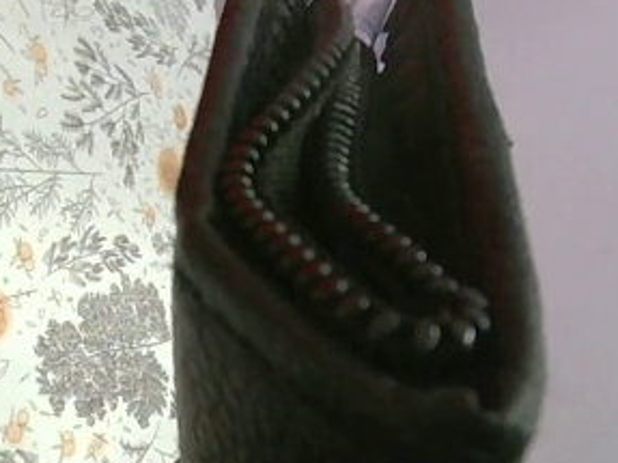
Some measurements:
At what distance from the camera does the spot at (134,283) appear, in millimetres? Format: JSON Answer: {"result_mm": 600}
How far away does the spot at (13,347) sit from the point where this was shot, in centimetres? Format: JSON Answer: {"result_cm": 47.5}
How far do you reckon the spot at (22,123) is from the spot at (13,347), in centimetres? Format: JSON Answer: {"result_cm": 13.6}
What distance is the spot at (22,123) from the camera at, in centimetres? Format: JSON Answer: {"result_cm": 51.7}
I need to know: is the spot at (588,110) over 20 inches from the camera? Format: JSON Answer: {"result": true}
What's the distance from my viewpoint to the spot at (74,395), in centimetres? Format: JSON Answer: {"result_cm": 51.6}
